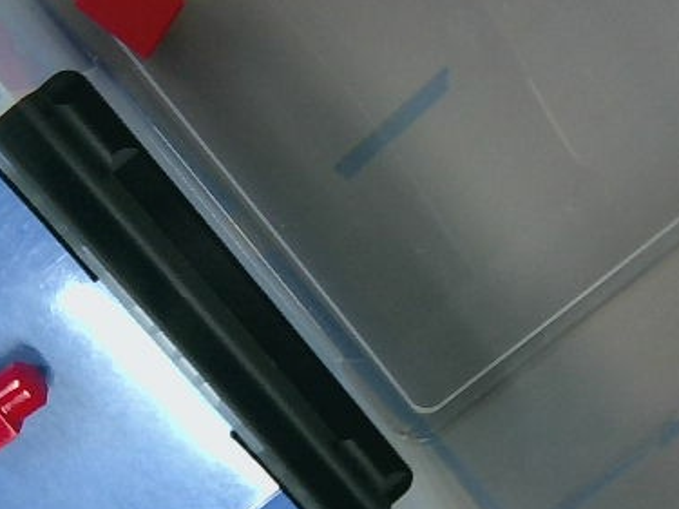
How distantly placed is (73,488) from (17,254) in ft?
0.42

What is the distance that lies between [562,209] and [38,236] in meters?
0.26

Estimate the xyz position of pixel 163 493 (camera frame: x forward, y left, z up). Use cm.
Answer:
(43.5, 9.3, -12.8)

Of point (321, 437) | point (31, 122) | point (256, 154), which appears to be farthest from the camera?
point (256, 154)

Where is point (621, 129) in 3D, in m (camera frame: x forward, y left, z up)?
(0.442, -0.141, 0.062)

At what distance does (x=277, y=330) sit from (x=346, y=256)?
17.0cm

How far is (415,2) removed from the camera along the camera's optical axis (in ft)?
1.34

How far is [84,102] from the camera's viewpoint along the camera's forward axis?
0.785ft

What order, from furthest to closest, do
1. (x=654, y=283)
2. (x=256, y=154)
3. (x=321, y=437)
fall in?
(x=654, y=283) → (x=256, y=154) → (x=321, y=437)

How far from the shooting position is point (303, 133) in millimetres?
409

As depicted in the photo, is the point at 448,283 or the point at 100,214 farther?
the point at 448,283

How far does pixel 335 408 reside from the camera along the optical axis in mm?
263

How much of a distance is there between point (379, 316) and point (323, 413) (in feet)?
0.57

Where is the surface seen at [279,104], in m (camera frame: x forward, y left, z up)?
(0.405, 0.029, 0.071)

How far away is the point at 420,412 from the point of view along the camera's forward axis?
1.470 ft

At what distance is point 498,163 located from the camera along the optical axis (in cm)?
43.3

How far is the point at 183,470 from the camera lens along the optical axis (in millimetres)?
435

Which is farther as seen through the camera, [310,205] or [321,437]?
[310,205]

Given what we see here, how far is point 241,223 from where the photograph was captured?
41.1 centimetres

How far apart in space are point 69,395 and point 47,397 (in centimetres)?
1.1

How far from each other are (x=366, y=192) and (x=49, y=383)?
18.6 cm

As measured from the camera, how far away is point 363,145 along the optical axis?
1.368ft

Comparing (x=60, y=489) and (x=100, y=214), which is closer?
(x=100, y=214)
